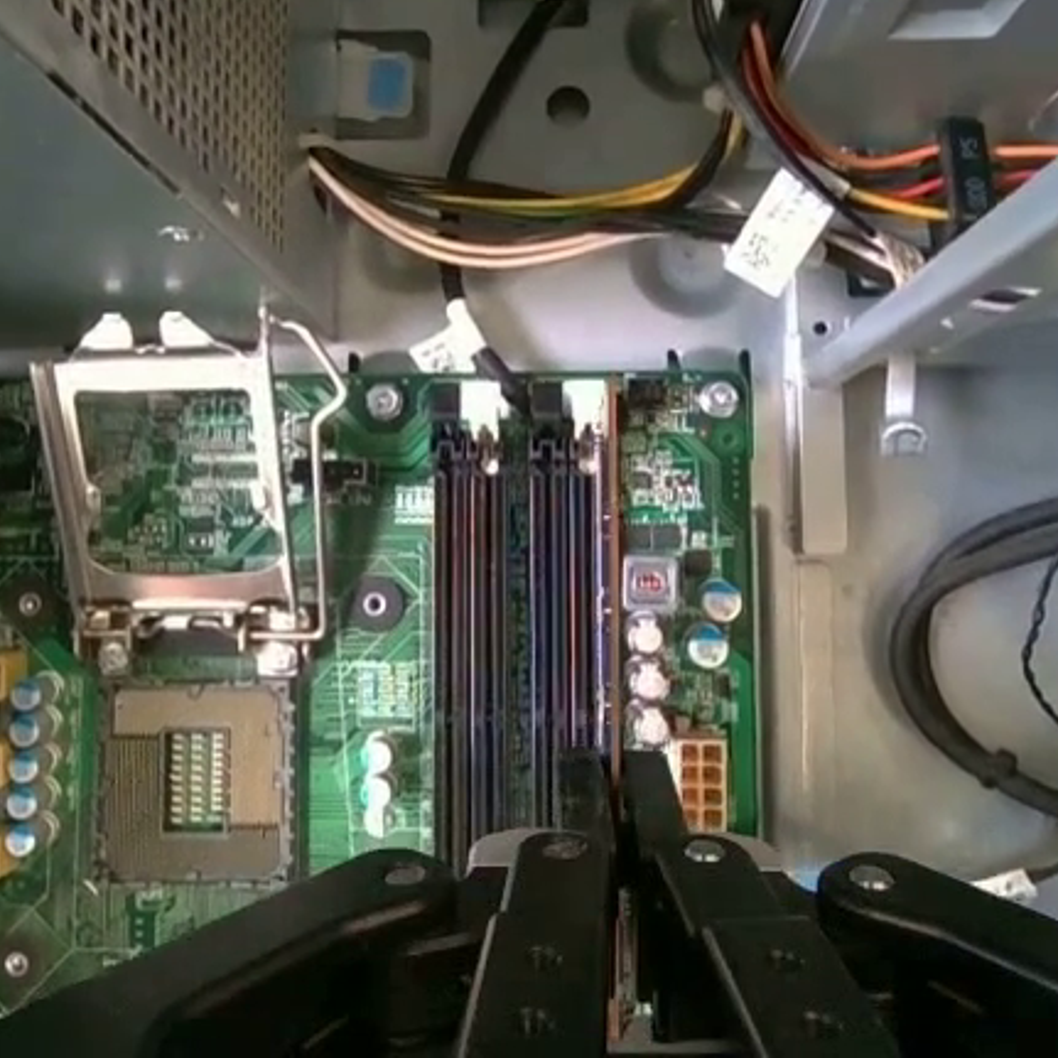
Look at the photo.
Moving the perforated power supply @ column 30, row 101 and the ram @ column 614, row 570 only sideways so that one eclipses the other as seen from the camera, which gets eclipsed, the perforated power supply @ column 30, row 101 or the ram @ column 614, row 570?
the ram
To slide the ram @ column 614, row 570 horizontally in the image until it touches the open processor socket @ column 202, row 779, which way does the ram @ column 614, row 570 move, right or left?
left
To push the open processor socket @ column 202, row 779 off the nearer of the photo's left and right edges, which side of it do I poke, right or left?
right
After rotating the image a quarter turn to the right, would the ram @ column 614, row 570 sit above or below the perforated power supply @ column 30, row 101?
below
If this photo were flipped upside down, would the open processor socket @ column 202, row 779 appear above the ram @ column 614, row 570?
yes
